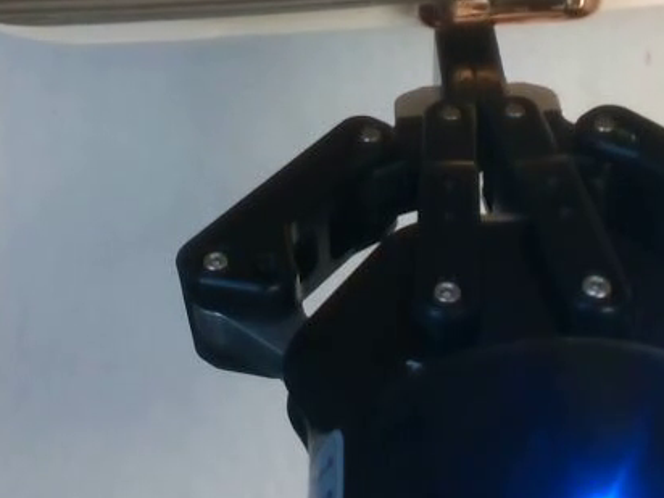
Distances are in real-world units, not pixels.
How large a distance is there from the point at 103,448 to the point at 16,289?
0.339ft

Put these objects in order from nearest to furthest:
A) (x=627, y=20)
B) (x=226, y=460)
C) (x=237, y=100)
(x=627, y=20), (x=237, y=100), (x=226, y=460)

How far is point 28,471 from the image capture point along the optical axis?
0.539m

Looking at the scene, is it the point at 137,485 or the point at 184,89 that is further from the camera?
the point at 137,485

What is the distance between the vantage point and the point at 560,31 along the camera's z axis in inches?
15.47

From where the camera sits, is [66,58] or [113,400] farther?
[113,400]

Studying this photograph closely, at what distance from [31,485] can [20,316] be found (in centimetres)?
11.2

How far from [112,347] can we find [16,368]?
0.053 m

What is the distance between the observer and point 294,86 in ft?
1.362

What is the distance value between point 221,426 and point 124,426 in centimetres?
5.2

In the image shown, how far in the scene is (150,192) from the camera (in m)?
0.447

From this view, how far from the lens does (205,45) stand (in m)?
0.410

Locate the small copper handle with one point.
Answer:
(510, 8)

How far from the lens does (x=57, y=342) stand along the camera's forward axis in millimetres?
494

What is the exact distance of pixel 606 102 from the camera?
1.330ft

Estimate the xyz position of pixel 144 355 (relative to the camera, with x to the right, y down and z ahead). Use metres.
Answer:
(-0.094, 0.053, 0.493)

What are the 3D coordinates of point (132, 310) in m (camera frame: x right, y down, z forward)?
(-0.097, 0.030, 0.480)

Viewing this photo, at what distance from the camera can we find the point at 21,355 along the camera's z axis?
50.0 centimetres
